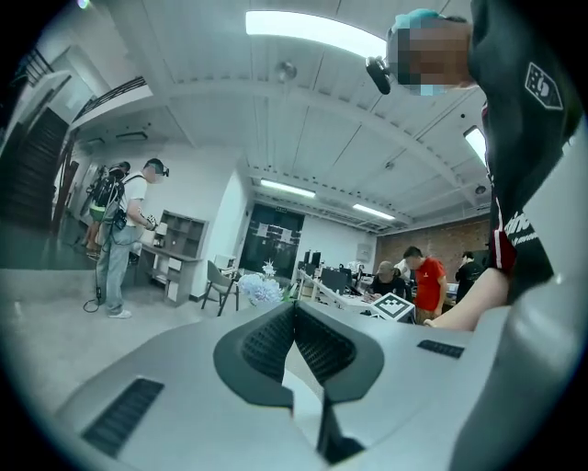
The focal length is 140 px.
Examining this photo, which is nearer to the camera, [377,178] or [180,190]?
[180,190]

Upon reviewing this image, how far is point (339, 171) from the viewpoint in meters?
3.020

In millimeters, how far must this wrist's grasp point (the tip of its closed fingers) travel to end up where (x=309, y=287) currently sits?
4138

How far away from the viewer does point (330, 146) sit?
7.722ft

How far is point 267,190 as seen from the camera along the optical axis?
4610mm

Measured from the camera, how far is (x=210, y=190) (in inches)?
94.19

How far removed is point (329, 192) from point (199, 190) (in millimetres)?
3242

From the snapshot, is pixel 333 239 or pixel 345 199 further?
pixel 333 239

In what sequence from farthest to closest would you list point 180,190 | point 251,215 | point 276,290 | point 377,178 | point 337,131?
1. point 251,215
2. point 377,178
3. point 180,190
4. point 337,131
5. point 276,290

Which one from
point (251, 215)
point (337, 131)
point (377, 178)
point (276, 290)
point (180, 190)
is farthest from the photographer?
point (251, 215)

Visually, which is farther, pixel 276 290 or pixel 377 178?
pixel 377 178

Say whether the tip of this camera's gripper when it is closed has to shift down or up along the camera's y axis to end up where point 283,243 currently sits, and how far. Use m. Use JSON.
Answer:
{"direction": "down", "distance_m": 0.271}

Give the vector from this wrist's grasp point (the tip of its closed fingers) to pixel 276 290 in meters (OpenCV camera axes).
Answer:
(-0.071, 0.114, 0.293)

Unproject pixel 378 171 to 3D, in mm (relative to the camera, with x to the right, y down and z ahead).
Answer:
(1797, -1408, 2668)

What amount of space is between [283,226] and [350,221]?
2.689 meters

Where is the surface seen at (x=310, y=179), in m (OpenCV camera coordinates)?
(0.388, -1.516, 3.647)

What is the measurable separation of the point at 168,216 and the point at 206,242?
3.248 ft

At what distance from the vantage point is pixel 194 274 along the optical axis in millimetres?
2164

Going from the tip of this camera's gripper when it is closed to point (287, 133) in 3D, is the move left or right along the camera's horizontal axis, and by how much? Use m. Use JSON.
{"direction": "left", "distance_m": 0.188}

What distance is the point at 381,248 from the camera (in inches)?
216.32

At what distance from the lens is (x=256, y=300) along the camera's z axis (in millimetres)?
355

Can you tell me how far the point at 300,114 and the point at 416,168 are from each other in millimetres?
2496

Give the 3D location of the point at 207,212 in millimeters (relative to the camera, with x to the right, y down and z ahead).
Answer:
(-1679, -415, 2325)

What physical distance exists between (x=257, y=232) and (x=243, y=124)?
380.4 cm

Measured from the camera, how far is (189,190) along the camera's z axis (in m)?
2.314

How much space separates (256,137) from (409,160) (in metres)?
3.041

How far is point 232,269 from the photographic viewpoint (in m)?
3.105
